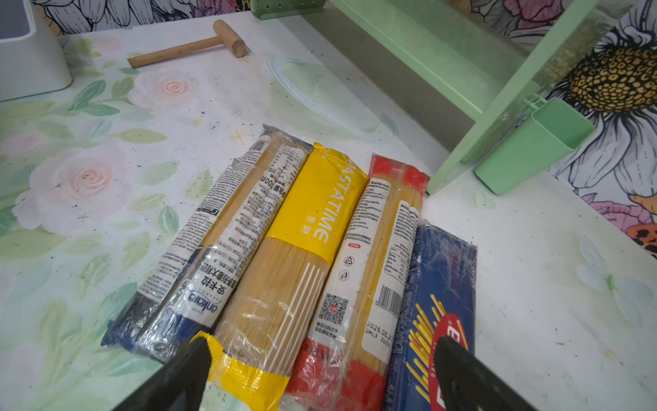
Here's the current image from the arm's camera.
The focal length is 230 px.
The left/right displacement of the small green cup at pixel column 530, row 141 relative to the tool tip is twenty-six centimetres right.
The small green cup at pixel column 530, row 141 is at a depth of twenty-eight centimetres.
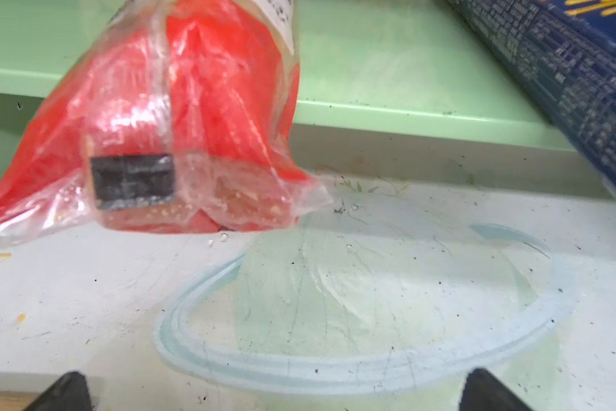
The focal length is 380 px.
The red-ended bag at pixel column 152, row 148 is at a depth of eight centimetres.
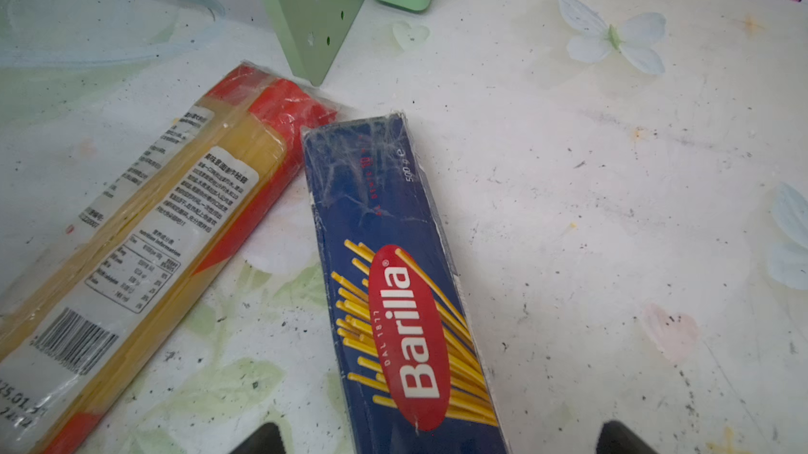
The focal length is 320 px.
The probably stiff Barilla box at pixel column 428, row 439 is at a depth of fourteen centimetres.
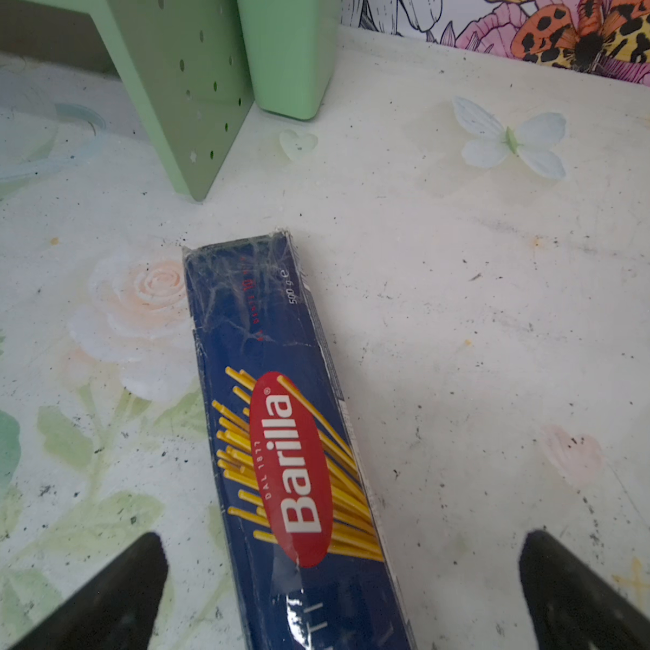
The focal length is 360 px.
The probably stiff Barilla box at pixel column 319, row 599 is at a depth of fifteen centimetres.
